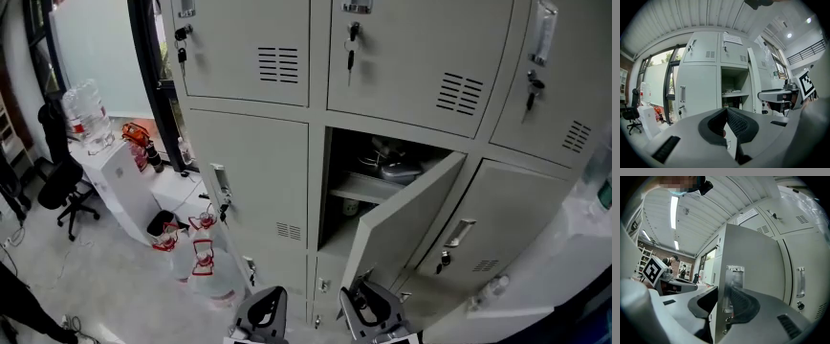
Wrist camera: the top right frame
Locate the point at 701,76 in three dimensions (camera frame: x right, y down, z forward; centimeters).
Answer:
(-15.7, -4.9, 30.2)

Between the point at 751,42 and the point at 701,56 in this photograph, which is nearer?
the point at 701,56

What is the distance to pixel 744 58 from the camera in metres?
0.412

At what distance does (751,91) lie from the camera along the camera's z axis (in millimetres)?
392

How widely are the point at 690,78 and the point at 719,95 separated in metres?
0.220

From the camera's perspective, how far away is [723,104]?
45.8 centimetres

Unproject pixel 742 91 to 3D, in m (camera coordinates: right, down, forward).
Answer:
(0.193, 0.089, 0.533)

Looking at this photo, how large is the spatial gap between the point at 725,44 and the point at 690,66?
14.10 inches

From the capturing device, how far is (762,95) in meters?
0.134

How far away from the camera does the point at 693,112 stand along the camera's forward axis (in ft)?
0.833

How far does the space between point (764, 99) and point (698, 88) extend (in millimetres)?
331

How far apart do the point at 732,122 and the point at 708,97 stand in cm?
24.2

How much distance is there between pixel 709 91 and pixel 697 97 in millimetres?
84

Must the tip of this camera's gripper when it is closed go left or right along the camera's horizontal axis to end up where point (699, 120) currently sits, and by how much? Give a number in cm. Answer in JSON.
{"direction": "left", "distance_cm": 4.4}

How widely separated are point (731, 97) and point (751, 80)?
331 mm

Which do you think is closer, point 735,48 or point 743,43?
point 735,48

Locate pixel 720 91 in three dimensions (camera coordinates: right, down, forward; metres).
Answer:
(-0.028, 0.049, 0.314)

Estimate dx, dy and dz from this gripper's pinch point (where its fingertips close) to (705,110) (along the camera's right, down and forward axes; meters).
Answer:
(-0.133, 0.114, 0.162)

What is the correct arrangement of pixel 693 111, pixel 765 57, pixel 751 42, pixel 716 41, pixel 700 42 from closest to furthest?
pixel 693 111 < pixel 700 42 < pixel 716 41 < pixel 751 42 < pixel 765 57

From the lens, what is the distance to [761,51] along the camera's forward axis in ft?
1.719

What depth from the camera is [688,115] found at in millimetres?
241

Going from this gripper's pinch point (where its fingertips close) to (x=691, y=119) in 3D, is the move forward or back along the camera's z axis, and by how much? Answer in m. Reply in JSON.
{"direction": "back", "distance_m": 0.055}

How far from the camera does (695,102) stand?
26.8cm

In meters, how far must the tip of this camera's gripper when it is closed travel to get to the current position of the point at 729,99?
0.508

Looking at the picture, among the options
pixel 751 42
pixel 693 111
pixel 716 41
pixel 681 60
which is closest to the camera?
pixel 693 111

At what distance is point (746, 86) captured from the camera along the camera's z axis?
45.5 centimetres

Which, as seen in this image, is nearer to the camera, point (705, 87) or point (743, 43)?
point (705, 87)
